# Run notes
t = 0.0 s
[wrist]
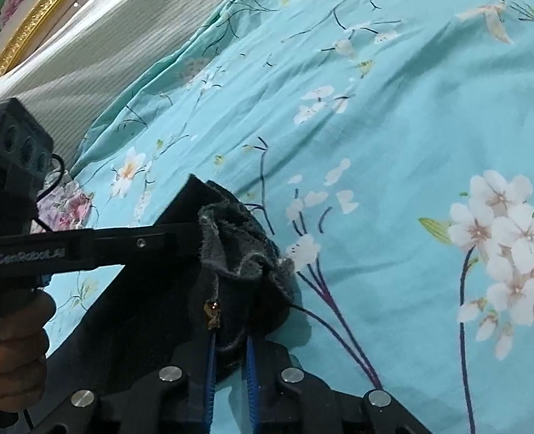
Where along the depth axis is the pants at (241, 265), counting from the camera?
10.4 centimeters
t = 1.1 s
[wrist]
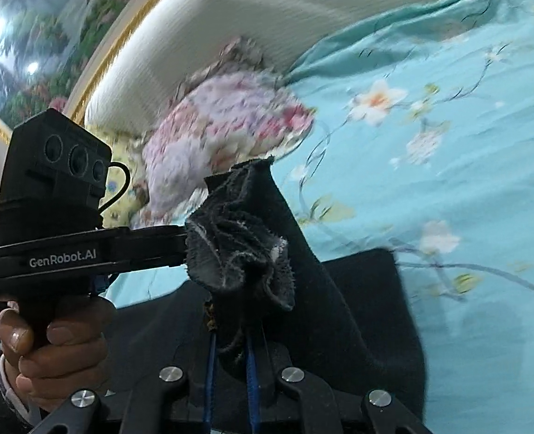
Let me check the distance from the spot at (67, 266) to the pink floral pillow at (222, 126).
48.4 centimeters
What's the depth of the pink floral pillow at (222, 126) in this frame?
53.6 centimeters
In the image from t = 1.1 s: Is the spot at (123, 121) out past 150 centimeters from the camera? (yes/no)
No
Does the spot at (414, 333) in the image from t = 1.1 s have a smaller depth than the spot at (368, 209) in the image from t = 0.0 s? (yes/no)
No
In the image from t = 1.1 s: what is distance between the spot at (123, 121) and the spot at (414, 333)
81.9 centimeters
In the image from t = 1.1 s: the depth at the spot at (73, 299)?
13.5 centimeters
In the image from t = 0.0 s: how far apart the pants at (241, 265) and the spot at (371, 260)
5.2 centimeters
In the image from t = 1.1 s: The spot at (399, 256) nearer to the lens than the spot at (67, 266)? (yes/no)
No
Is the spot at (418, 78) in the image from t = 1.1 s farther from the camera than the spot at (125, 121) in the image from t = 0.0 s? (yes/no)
No
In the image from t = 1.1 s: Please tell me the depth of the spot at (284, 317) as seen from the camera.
11.4 centimeters
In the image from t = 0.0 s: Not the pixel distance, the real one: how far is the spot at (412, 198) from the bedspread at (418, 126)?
4.4 centimeters
